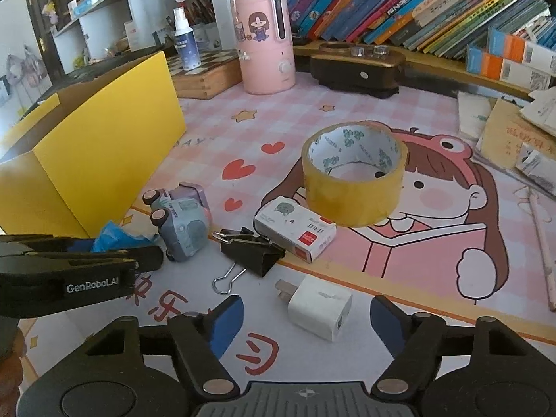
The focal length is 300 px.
ok so the binder clip seen at <254, 253> and the pink canister, which one is further away from the camera in this shot -> the pink canister
What's the depth of the small white block seen at <320, 305> in this frame? A rough figure will do. Say it as you would aloud. -> fifteen centimetres
Is the breadth of the cardboard box seen at <292, 226> smaller than 6 centimetres? Yes or no? -> yes
Can I get the width of the tape roll? A rough figure will do. Say it as you would aloud. -> seven centimetres
